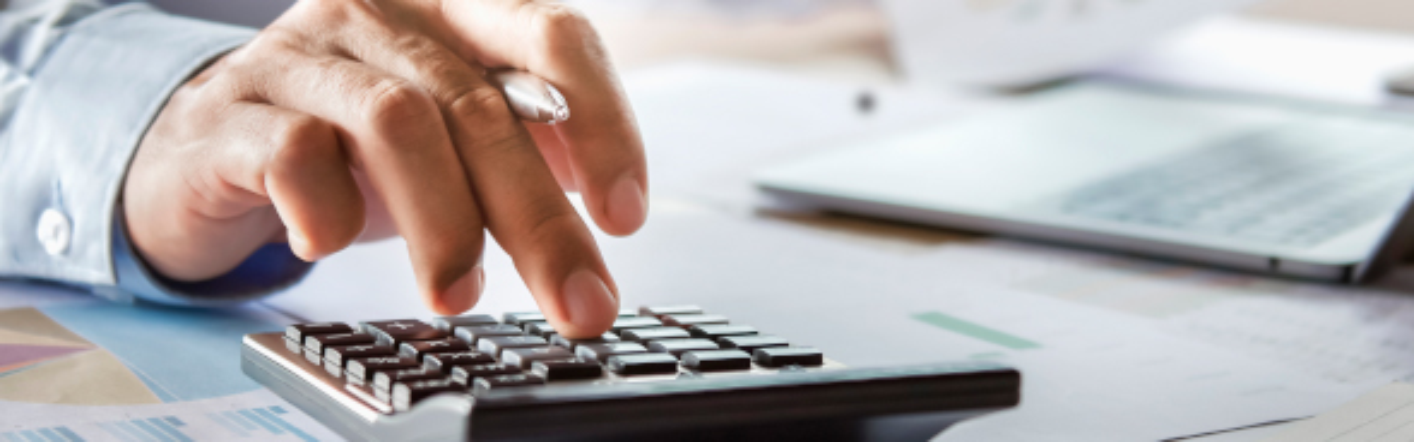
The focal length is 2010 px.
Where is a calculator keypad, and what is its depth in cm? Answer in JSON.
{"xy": [537, 354], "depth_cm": 50.7}
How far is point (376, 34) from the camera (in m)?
0.603
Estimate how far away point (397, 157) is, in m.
0.547
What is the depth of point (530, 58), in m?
0.600
